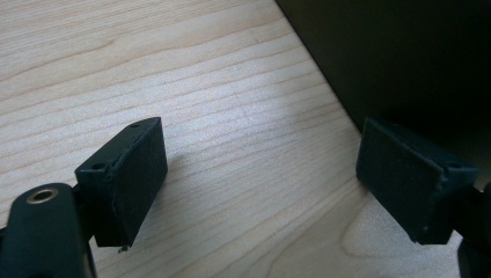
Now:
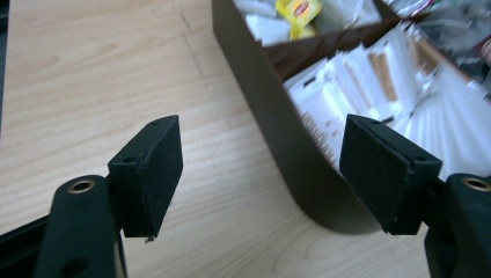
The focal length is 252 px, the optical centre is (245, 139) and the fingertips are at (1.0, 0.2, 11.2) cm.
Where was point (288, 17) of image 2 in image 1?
out of view
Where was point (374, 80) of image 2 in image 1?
out of view
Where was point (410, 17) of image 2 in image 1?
out of view
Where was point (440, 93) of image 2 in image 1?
out of view
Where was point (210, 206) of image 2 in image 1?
[234, 150]
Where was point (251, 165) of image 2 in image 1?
[293, 90]
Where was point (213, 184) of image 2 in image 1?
[237, 119]
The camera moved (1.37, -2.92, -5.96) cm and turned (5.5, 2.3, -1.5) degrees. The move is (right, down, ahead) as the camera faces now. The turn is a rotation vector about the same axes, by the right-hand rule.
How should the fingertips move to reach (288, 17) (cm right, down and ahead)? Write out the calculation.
Same point in image 1: out of view, so can't triangulate
Estimated depth ≈ 20.5 cm
Right of the camera = (x - centre x) · depth / focal length = (288 - 245) · 20.5 / 252 = 3.5 cm
Down from the camera = (y - centre y) · depth / focal length = (17 - 139) · 20.5 / 252 = -9.9 cm
Offset = (right, down, depth) - fingertips = (3.5, -9.9, 20.5) - (1.0, 0.2, 11.2) = (2.5, -10.1, 9.3) cm
Would closing now pinch that exact spot? no
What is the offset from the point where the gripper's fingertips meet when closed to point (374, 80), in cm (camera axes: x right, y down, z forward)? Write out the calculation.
Same point in image 1: out of view, so can't triangulate
Estimated depth ≈ 16.7 cm
Right of the camera = (x - centre x) · depth / focal length = (374 - 245) · 16.7 / 252 = 8.5 cm
Down from the camera = (y - centre y) · depth / focal length = (80 - 139) · 16.7 / 252 = -3.9 cm
Offset = (right, down, depth) - fingertips = (8.5, -3.9, 16.7) - (1.0, 0.2, 11.2) = (7.5, -4.1, 5.5) cm
Would closing now pinch that exact spot? no
